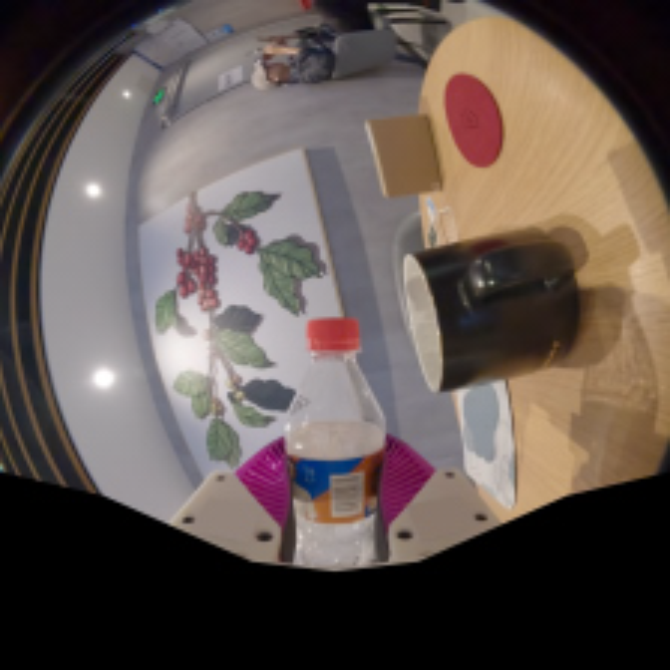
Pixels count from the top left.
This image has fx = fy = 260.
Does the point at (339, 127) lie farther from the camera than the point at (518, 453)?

Yes.

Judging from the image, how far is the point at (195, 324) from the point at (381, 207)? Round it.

115 cm.

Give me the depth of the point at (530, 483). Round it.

17 cm.

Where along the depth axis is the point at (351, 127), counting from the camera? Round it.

111 cm.

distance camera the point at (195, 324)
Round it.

130 cm.

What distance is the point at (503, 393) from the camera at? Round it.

24 cm.

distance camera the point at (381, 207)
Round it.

116 cm.

